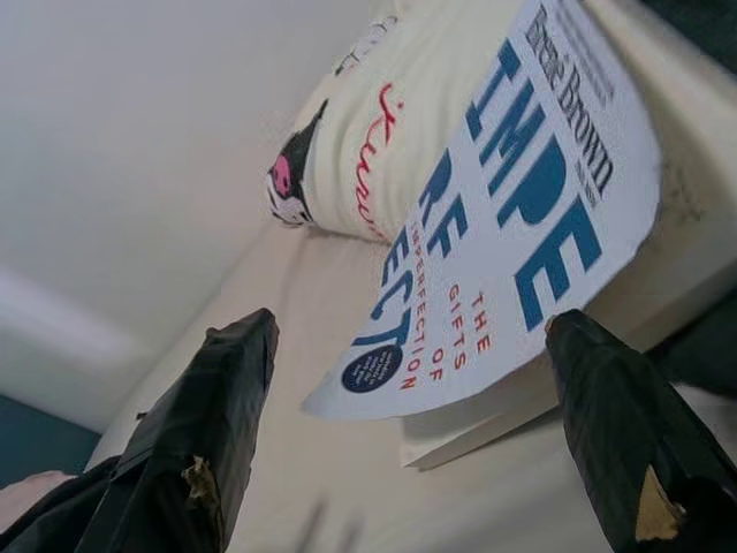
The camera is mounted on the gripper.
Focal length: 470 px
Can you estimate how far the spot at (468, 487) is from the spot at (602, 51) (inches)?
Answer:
7.3 inches
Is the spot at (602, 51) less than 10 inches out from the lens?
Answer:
Yep
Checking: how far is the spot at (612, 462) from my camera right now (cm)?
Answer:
7.7 centimeters
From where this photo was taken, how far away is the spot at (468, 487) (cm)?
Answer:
21.7 centimeters
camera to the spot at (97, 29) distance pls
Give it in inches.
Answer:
34.0 inches
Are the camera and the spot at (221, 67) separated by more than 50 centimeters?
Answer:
Yep
